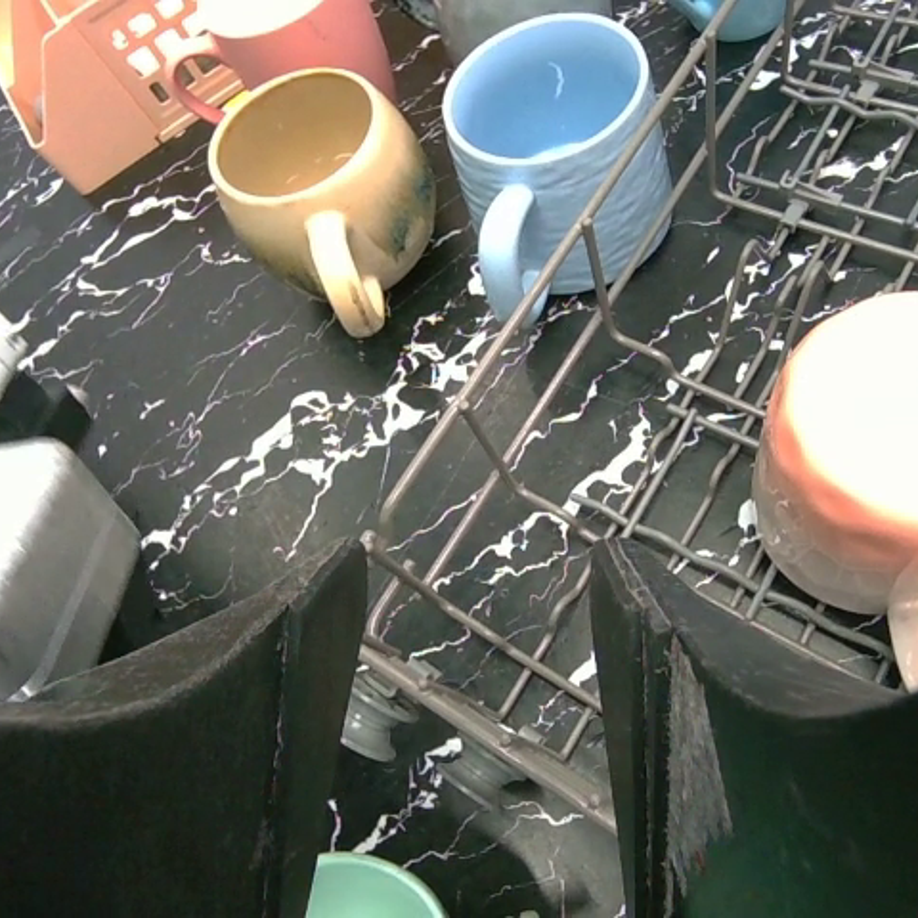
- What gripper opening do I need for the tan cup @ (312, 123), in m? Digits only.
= 0.110
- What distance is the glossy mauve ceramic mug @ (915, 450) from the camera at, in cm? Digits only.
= 20.6
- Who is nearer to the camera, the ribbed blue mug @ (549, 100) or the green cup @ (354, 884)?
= green cup
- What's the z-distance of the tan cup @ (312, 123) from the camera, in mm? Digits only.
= 375
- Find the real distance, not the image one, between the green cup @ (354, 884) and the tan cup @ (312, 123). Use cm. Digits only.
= 33.9
